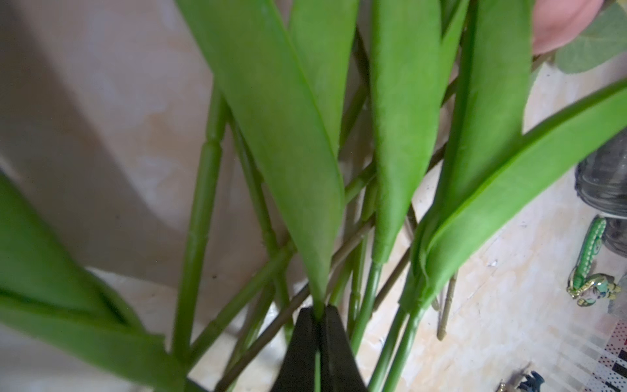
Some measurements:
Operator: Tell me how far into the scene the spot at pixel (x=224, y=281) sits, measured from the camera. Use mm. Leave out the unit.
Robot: 89
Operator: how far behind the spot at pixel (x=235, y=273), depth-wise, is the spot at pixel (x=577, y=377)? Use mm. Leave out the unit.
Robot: 335
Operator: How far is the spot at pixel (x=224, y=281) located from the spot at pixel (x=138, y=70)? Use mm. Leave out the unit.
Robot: 73
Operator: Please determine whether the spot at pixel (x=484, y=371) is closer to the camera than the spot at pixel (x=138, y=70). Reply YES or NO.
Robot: NO
